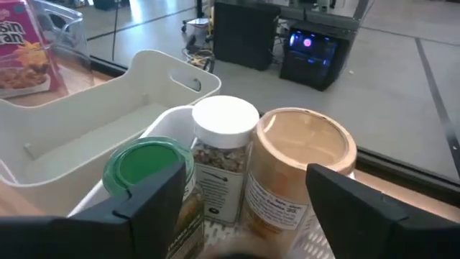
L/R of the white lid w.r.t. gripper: Left
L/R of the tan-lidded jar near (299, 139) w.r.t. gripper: Right
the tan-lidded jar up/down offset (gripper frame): Up by 3 mm
